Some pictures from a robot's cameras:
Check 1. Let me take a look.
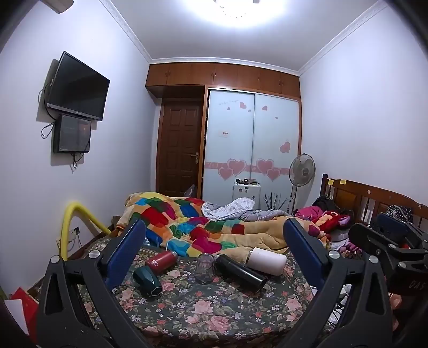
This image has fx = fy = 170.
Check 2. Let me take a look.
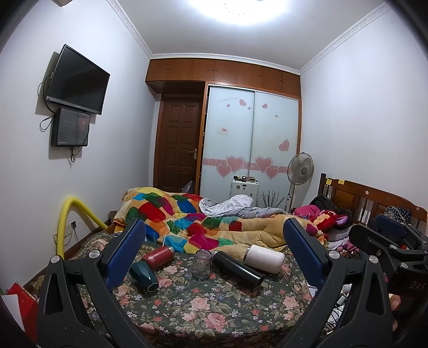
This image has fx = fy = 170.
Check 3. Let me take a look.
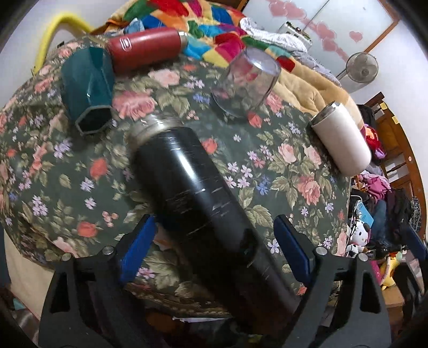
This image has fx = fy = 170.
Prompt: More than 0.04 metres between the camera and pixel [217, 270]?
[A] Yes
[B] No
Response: [A] Yes

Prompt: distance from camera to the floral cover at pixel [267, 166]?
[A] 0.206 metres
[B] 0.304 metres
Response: [A] 0.206 metres

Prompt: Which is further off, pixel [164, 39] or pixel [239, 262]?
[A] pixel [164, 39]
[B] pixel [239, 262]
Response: [A] pixel [164, 39]

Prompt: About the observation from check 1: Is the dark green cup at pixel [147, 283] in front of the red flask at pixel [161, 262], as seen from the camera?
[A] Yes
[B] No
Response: [A] Yes

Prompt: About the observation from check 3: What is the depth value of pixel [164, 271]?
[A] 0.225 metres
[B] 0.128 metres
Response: [B] 0.128 metres

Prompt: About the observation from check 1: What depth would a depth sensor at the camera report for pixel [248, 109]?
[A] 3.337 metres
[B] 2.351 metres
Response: [B] 2.351 metres

